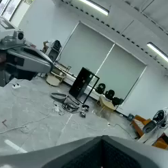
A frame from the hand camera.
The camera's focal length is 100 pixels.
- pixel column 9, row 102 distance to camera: 1.89 m
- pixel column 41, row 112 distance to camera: 2.17 m
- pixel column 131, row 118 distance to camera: 4.51 m
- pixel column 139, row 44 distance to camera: 3.70 m
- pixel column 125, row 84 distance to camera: 4.60 m
